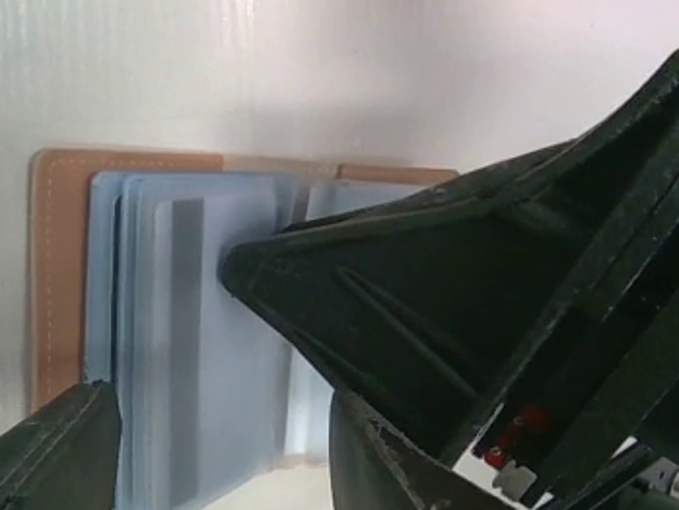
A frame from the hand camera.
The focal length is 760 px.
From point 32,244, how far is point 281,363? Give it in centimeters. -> About 9.2 cm, straight-line.
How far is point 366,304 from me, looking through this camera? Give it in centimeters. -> The camera is 19.2 cm from point 366,304.
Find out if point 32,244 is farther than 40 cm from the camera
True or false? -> False.
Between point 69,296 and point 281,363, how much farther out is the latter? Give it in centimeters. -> Point 281,363 sits 5.4 cm further back.
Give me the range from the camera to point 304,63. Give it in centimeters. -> I'd say 23.6 cm.
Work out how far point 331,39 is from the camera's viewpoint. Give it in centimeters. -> Point 331,39 sits about 24.3 cm away.
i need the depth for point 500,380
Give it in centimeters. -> About 17.1 cm.
